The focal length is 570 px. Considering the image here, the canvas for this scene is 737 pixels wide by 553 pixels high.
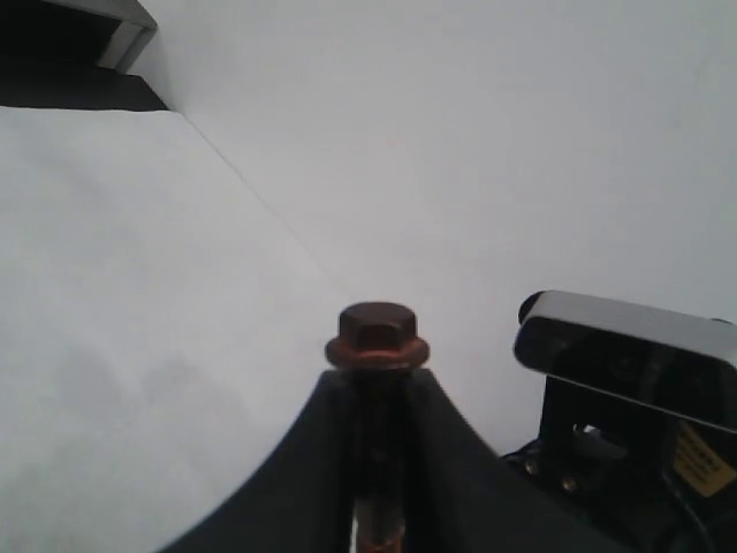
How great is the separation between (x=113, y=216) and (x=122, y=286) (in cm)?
8.0

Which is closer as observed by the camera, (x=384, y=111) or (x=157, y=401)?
(x=157, y=401)

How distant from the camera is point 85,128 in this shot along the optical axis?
22.17 inches

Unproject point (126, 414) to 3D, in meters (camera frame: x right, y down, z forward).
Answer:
(-0.168, 0.112, 0.396)

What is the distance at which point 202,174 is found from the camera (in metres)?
0.662

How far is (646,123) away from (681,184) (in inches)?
2.58

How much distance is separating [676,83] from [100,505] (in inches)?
21.92

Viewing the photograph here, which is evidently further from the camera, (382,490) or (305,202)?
(305,202)

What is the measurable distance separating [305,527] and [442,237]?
56.9cm

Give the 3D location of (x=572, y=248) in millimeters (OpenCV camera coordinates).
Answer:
(207, -4, 580)

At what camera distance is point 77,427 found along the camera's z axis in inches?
14.35

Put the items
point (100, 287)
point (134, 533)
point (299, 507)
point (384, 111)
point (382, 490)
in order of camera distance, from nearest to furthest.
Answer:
point (299, 507), point (382, 490), point (134, 533), point (100, 287), point (384, 111)

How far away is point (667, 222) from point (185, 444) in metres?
0.467

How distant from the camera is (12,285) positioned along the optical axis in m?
0.397

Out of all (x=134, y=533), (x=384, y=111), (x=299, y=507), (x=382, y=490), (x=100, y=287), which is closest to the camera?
(x=299, y=507)

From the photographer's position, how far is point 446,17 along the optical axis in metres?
0.568

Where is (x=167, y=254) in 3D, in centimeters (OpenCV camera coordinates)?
(-18.8, 0.2, 53.1)

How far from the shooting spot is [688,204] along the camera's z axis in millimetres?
535

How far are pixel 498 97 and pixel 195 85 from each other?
35.9 cm

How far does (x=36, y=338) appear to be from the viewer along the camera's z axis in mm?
385

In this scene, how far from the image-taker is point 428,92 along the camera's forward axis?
0.592m

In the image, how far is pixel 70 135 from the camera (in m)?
0.542

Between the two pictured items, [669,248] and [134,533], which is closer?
[134,533]
